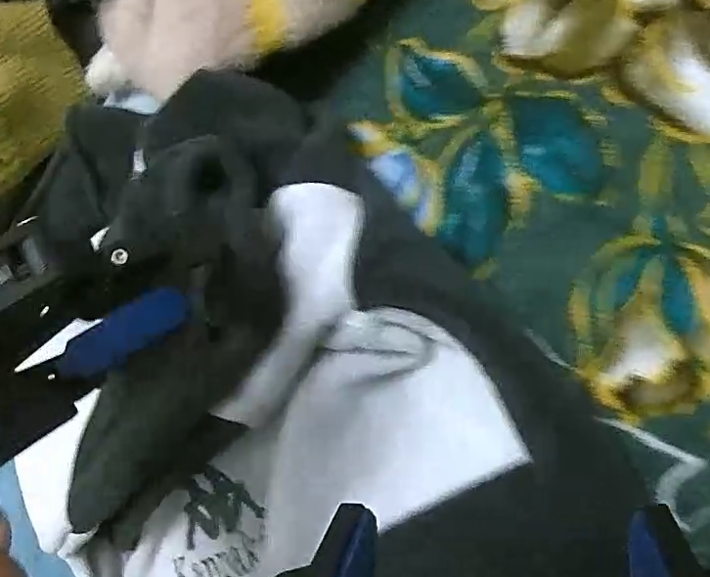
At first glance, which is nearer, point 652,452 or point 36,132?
point 652,452

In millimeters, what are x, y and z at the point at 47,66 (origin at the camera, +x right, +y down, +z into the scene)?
(-211, -147, 341)

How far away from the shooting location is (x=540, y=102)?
9.00 inches

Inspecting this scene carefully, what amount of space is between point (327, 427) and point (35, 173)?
29.9cm

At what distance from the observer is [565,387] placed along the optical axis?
21.0cm

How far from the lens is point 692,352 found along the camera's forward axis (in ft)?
0.602

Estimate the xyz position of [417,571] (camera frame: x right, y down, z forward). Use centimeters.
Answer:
(2.2, 11.9, 23.3)

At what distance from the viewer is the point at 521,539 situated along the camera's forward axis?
0.208 metres

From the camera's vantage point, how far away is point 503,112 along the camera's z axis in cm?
23.9

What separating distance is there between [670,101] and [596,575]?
18.2 cm

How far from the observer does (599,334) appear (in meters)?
0.206

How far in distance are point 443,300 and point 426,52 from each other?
0.398 ft

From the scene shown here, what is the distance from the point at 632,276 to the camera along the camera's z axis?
0.200 m

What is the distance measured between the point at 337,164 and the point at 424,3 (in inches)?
3.76

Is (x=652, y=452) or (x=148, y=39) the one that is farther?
(x=148, y=39)

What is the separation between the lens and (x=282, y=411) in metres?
0.270

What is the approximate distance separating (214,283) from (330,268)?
46 mm

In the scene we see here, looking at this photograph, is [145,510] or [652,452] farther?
[145,510]

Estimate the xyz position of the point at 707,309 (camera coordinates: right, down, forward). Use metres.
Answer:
(0.121, 0.005, 0.182)

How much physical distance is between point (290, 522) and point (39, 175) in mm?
305

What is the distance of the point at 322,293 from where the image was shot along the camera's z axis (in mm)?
235
